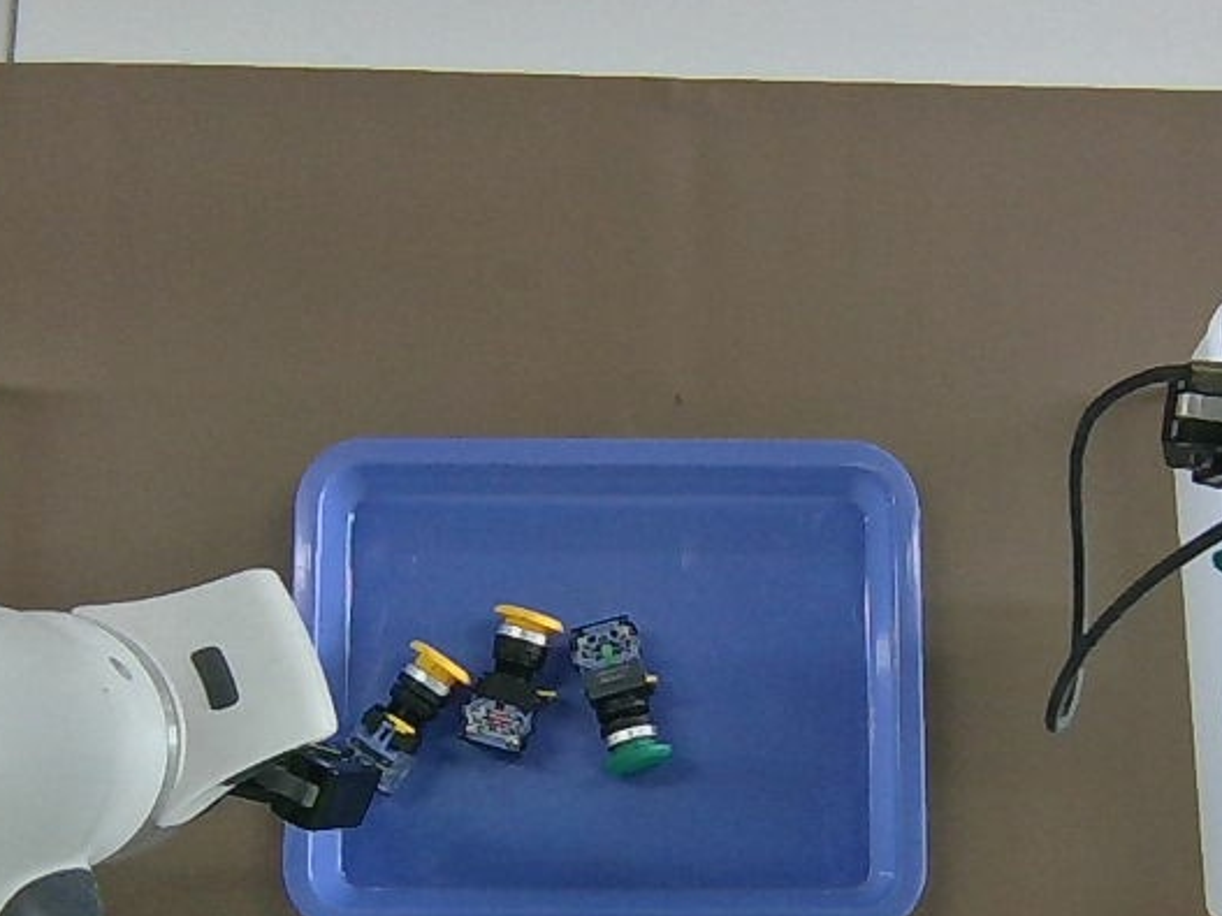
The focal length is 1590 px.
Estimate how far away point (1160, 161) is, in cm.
92.8
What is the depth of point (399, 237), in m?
0.923
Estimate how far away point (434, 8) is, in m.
0.935
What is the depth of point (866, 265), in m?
0.922
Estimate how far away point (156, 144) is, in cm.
92.5
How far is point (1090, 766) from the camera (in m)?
0.883
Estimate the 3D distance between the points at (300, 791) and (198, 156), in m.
0.463
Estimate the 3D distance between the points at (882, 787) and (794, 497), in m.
0.170
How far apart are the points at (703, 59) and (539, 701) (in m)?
0.396
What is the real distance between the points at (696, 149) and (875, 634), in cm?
30.5
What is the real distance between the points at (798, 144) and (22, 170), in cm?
45.2
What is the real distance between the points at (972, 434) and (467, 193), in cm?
32.5
